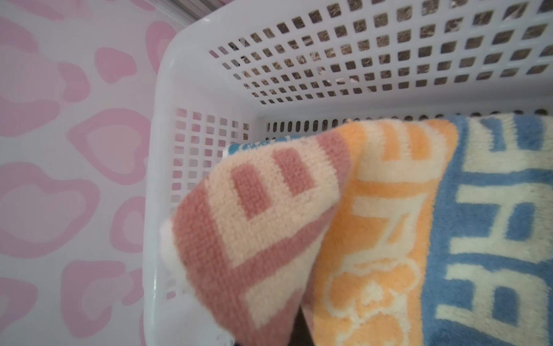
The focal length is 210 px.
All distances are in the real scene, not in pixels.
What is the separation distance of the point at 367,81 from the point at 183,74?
14.7cm

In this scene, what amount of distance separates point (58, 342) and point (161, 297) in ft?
0.301

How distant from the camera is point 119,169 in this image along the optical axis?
0.208m

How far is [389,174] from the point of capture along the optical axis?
92 millimetres

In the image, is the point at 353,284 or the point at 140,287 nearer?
the point at 353,284

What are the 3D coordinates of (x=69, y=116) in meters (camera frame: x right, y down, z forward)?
(-0.181, -0.046, 0.175)

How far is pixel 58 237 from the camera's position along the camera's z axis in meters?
0.173

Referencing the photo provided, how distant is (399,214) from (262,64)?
0.133 m

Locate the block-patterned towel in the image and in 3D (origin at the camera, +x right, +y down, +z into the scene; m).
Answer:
(384, 209), at (0.049, 0.016, 0.096)

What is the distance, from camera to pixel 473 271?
0.367ft

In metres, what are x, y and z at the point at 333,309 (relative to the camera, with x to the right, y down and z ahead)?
(0.029, 0.065, 0.107)

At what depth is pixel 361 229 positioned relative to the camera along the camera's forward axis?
9.6cm

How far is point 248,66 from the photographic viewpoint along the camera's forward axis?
0.166m

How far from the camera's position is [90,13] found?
0.603 ft

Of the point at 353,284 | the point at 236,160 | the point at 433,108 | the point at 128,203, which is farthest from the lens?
the point at 128,203

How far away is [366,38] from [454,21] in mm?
39

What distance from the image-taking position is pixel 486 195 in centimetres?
10.6
